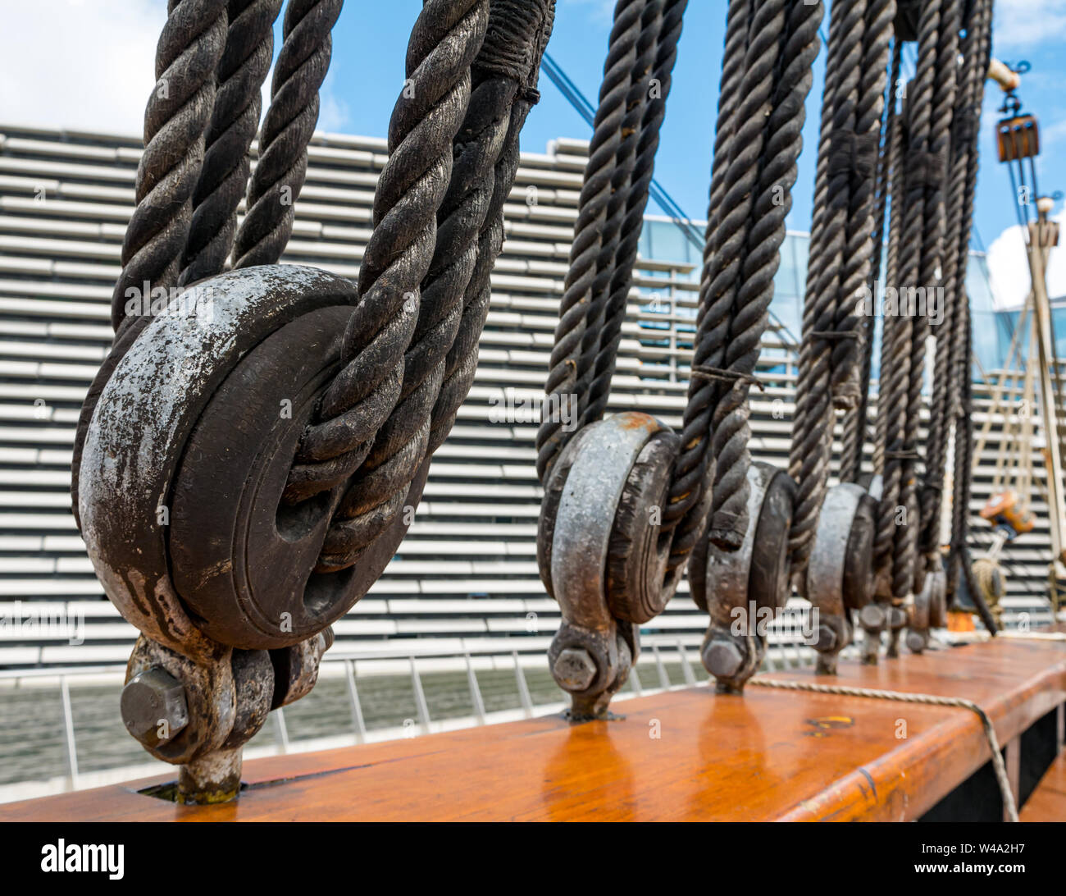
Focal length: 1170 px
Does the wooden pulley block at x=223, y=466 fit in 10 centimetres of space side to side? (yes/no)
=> No.
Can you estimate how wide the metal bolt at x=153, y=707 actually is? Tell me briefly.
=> About 4.0 centimetres.
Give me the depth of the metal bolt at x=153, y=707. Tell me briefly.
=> The depth is 59.8 centimetres.
